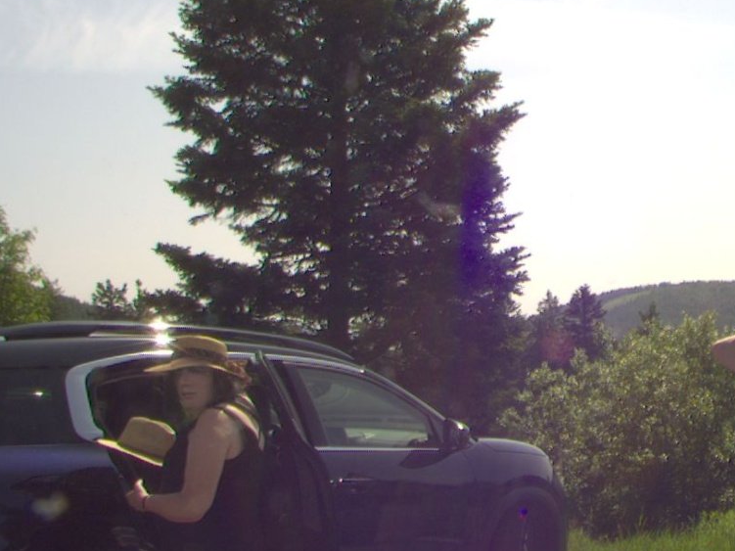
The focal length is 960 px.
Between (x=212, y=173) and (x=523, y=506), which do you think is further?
(x=212, y=173)

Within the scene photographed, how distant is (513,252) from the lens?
1482 centimetres

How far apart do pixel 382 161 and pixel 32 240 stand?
7.76 metres

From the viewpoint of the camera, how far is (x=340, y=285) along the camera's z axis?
1514 cm

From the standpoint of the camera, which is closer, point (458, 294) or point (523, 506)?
point (523, 506)

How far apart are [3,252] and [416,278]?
9.03m

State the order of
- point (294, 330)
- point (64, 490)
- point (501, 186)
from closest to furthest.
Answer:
point (64, 490) → point (501, 186) → point (294, 330)

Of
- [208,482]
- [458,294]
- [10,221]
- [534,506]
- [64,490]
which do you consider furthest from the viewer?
[10,221]

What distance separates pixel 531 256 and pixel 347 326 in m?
3.24

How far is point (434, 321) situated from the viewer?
45.3 ft

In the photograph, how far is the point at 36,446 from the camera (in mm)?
3655

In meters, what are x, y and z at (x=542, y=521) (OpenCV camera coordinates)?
(1.10, 1.50, 5.92)

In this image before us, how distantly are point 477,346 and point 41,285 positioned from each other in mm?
9468

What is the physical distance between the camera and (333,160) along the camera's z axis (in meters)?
14.6

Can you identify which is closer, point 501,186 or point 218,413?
point 218,413

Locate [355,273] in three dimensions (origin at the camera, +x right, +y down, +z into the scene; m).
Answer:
(-0.13, -0.02, 13.39)

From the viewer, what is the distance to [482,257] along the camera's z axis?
14.5 m

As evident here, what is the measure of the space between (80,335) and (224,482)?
44.7 inches

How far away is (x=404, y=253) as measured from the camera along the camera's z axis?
1417 cm

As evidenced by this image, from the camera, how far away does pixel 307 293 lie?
1455 centimetres

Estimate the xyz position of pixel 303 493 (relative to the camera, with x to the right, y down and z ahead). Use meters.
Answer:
(-0.23, 0.78, 3.61)

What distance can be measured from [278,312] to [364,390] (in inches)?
402

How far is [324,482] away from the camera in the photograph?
3.53 m
